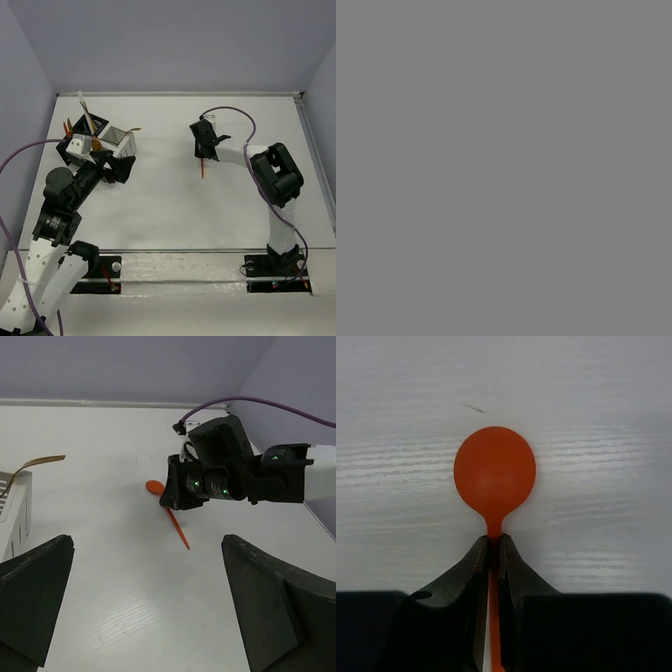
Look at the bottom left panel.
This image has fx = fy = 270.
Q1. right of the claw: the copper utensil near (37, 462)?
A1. nope

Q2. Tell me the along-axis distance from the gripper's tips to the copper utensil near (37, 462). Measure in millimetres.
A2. 167 millimetres along the approach axis.

